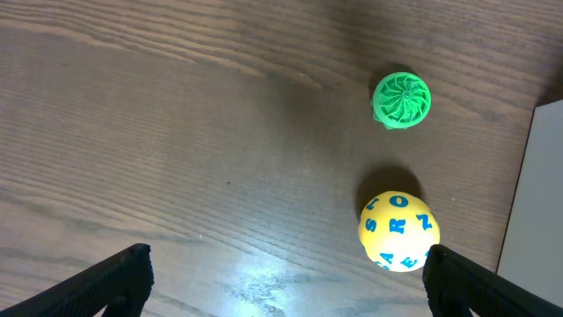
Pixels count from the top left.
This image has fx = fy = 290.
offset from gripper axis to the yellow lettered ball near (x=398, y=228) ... 8.8cm to the right, then 7.2cm down.
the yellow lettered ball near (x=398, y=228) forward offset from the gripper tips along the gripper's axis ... 10.2cm.
